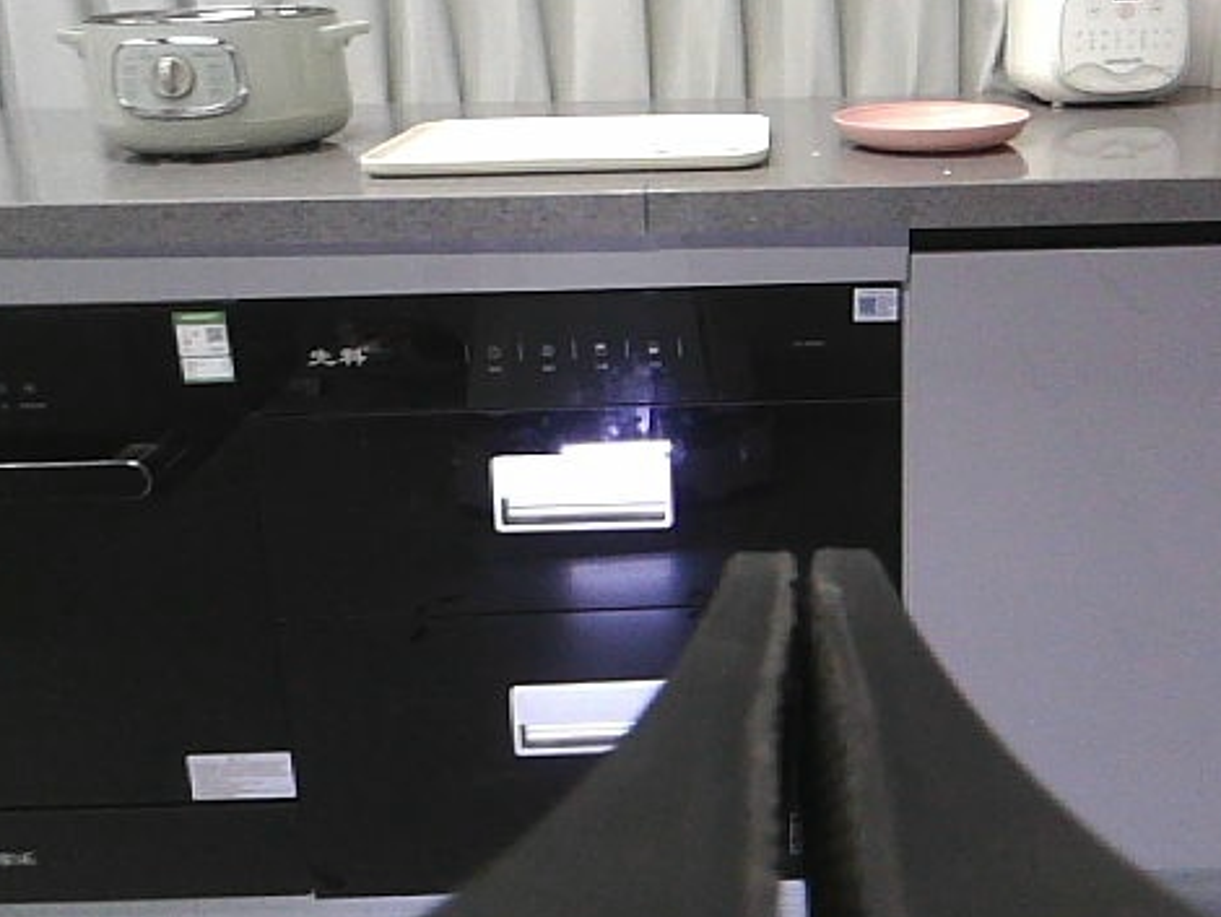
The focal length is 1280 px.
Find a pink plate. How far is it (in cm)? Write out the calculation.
Position in the image: (952, 133)
Opposite edges: (840, 127), (1019, 127)
Apparent size = 1019 - 840 = 179 px
Real size: about 17.2 cm
Depth = focal length * real size / apparent size = 1280 * 17.2 / 179 = 123.0 cm
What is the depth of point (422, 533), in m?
1.188
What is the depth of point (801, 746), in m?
0.103
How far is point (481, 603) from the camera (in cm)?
120.8
